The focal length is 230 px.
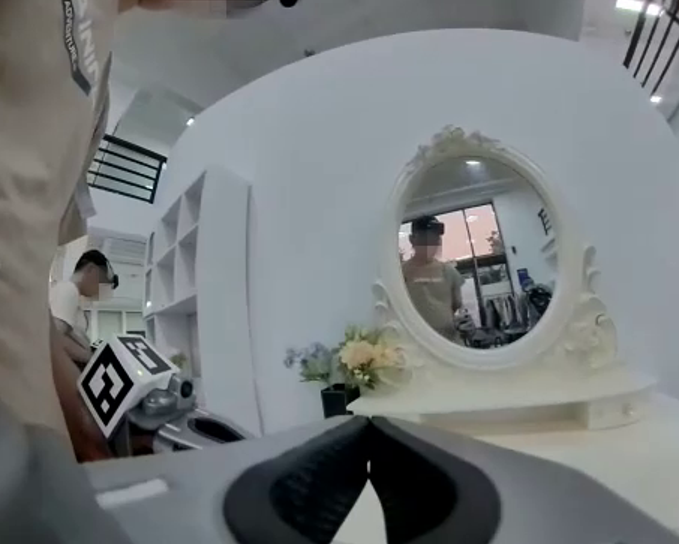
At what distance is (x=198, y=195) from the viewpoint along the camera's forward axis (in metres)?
1.144

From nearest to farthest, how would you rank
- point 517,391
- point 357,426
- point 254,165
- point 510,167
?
1. point 357,426
2. point 517,391
3. point 510,167
4. point 254,165

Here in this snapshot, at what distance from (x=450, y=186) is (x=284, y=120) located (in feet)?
3.463

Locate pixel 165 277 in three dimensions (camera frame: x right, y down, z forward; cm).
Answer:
(-109.7, 0.8, 127.5)

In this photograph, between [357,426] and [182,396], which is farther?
[182,396]

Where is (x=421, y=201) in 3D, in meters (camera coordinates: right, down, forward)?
(0.254, -0.228, 0.679)

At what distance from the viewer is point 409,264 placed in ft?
2.171

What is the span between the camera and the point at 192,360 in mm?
1262

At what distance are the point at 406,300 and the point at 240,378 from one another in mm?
824

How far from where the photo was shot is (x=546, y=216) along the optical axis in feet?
1.562

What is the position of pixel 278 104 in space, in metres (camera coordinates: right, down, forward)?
(-0.406, -1.065, 1.292)

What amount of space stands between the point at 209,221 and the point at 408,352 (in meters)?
1.019

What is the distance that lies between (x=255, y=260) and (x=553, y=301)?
1173mm

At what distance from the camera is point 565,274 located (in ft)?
1.338

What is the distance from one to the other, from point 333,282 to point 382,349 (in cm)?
33.4

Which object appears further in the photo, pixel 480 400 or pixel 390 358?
pixel 390 358

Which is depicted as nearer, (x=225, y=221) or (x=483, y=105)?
(x=483, y=105)

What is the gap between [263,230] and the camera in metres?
1.106

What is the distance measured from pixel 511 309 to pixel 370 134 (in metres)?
0.800

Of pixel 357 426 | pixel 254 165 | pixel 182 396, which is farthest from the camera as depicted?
pixel 254 165

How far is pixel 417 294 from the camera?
63.1 cm

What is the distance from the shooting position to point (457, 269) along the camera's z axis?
0.597m

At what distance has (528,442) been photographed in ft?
0.945
